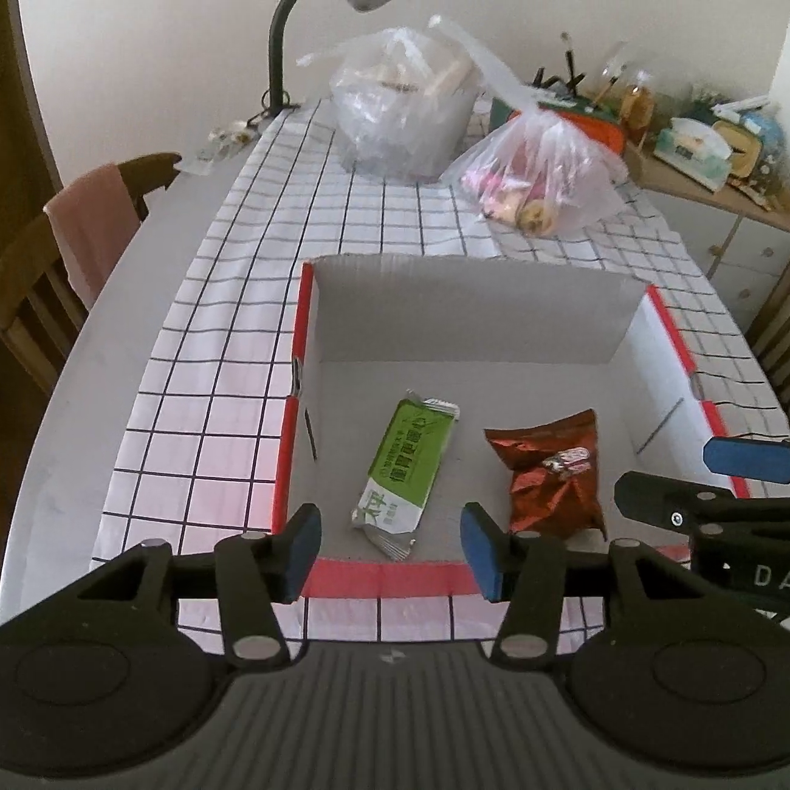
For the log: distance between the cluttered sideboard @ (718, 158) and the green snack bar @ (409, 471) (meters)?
Measured point to point, the cluttered sideboard @ (718, 158) and the green snack bar @ (409, 471) are 0.891 m apart.
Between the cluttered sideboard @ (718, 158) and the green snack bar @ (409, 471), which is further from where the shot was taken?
Depth comparison of the green snack bar @ (409, 471) and the cluttered sideboard @ (718, 158): the farther is the cluttered sideboard.
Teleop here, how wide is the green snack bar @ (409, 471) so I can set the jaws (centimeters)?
The width of the green snack bar @ (409, 471) is 4.5 cm.
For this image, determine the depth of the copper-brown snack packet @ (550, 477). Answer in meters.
The copper-brown snack packet @ (550, 477) is at a depth of 0.283 m.
